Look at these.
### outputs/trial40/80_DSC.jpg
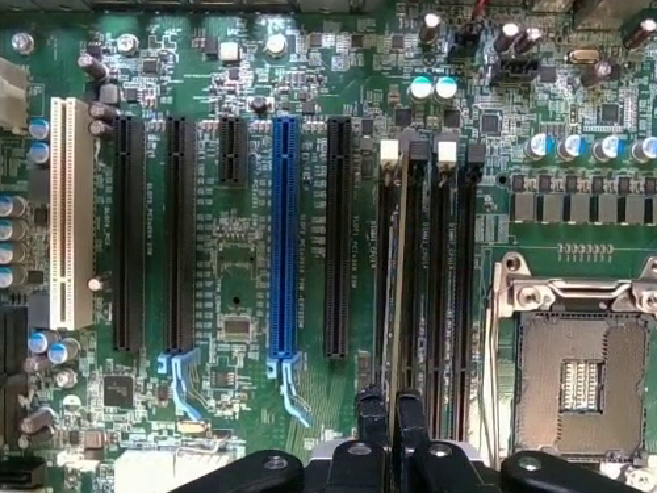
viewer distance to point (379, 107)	20 cm.
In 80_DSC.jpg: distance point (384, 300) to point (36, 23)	17 cm.
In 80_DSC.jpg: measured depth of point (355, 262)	20 cm.
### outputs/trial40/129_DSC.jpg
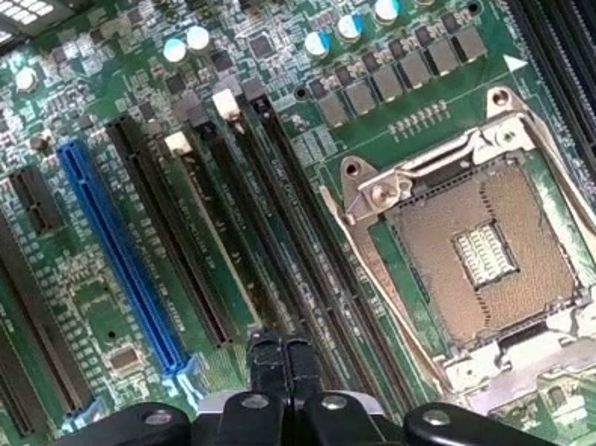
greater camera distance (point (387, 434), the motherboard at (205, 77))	The motherboard at (205, 77).
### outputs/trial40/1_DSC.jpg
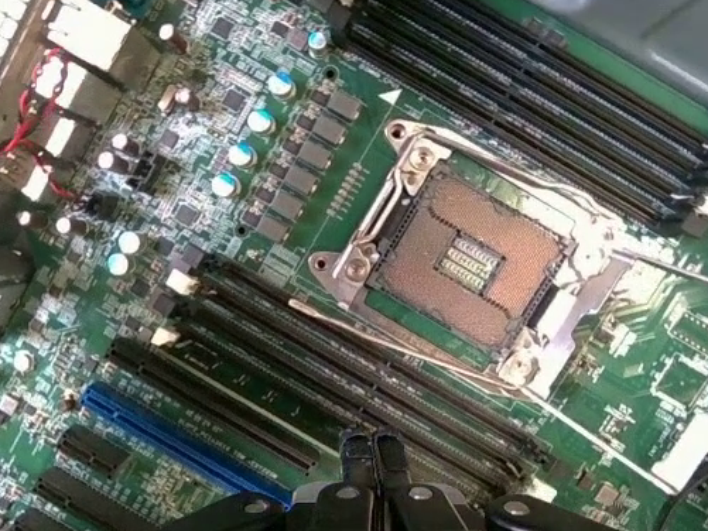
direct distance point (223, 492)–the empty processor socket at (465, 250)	13 cm.
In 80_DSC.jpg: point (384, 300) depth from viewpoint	20 cm.
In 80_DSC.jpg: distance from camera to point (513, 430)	20 cm.
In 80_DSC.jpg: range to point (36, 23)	21 cm.
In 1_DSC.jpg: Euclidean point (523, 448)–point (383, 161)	12 cm.
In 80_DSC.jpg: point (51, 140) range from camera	19 cm.
